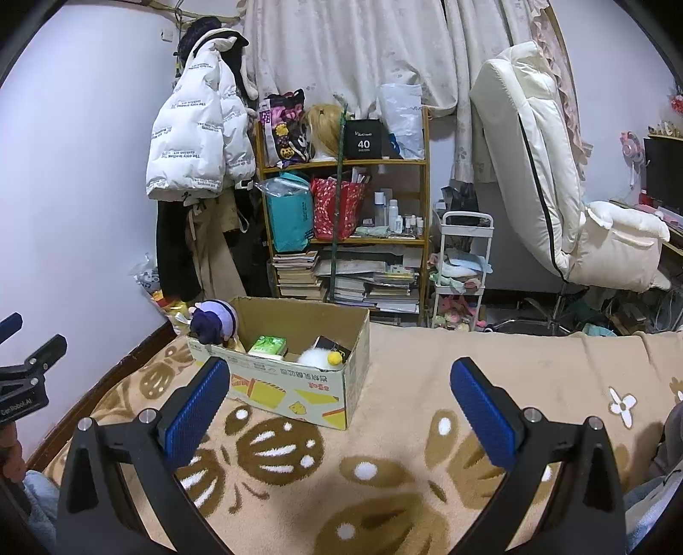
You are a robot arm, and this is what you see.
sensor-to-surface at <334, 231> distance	99cm
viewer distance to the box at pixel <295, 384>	29cm
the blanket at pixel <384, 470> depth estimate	25cm
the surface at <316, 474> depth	25cm
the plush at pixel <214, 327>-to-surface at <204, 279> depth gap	77cm
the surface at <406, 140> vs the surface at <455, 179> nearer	The surface at <406, 140>
